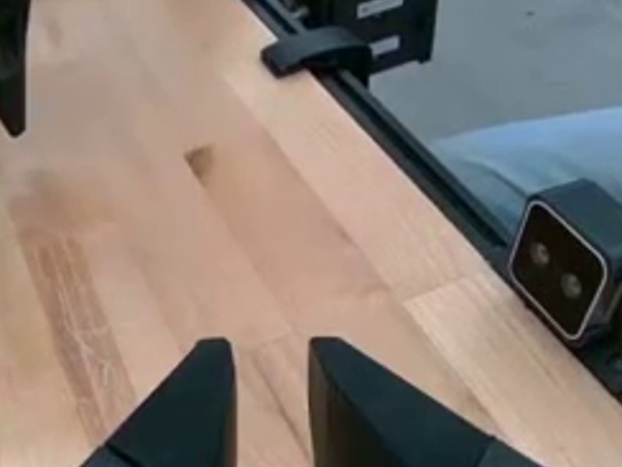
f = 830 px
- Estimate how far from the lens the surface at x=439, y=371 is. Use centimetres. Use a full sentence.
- The camera depth at the surface at x=439, y=371 is 32.4 cm.
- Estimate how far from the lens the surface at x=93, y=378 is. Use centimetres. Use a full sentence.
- The camera depth at the surface at x=93, y=378 is 32.2 cm.
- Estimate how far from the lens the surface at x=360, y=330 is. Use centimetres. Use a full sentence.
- The camera depth at the surface at x=360, y=330 is 33.8 cm.
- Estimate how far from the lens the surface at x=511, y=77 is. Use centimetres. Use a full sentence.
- The camera depth at the surface at x=511, y=77 is 180.7 cm.
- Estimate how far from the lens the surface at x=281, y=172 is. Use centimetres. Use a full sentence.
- The camera depth at the surface at x=281, y=172 is 40.9 cm.
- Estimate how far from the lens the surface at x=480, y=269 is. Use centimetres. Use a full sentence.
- The camera depth at the surface at x=480, y=269 is 36.1 cm.
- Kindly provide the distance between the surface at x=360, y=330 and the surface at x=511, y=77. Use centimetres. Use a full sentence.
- distance from the surface at x=360, y=330 to the surface at x=511, y=77 is roughly 156.3 cm
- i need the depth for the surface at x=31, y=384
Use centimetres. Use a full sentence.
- From the lens, the surface at x=31, y=384 is about 32.0 cm away.
